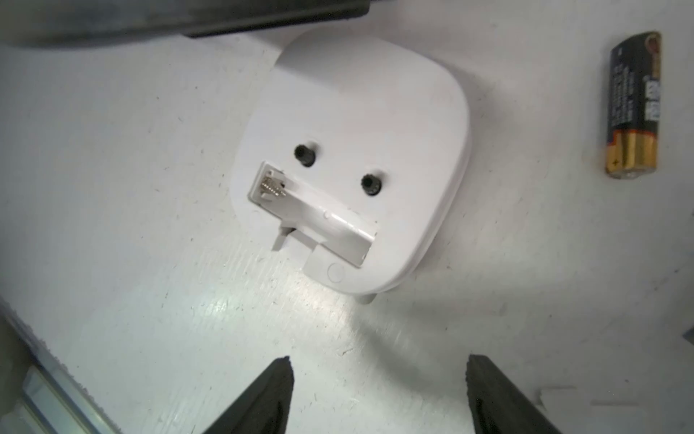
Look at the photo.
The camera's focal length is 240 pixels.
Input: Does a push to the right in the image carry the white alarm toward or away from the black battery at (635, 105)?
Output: Toward
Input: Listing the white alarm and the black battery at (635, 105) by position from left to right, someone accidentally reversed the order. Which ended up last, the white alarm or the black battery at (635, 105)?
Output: The white alarm
